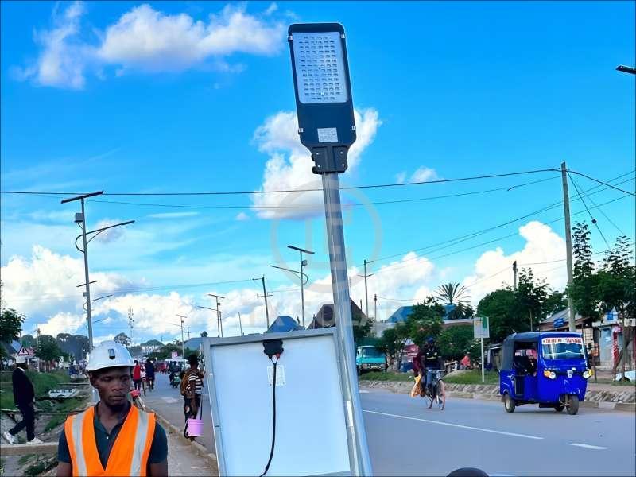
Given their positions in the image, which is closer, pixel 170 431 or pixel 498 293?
pixel 170 431

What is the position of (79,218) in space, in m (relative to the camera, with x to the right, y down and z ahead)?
(-10.69, -0.91, 37.53)

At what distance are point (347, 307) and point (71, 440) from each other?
157cm

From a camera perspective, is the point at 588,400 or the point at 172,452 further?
the point at 588,400

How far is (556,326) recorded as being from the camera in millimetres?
31578

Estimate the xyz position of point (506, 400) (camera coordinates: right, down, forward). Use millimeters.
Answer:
(3947, 3396, 17547)

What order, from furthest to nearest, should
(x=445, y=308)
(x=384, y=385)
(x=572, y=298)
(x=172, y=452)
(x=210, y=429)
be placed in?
(x=445, y=308), (x=384, y=385), (x=572, y=298), (x=210, y=429), (x=172, y=452)

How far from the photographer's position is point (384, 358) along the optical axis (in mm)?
48938

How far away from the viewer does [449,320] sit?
46562 mm

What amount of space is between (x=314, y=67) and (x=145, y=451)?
2248 millimetres

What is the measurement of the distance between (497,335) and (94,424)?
25700 millimetres

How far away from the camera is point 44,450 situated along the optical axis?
14227 millimetres

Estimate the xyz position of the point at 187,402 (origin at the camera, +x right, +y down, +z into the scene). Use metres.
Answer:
(-2.31, 2.91, 14.80)

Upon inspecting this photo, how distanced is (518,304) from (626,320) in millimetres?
5864

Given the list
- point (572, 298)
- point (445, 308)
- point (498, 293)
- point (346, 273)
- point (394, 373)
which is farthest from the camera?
point (445, 308)

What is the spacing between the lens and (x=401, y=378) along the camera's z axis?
122 ft

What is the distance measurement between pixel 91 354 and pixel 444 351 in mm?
35018

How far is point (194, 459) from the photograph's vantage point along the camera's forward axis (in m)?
12.4

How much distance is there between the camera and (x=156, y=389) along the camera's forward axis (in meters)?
45.7

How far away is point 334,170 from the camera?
14.3ft

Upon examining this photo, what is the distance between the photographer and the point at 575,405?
15.2 m

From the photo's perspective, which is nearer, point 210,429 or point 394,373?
point 210,429

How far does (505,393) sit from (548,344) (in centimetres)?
160
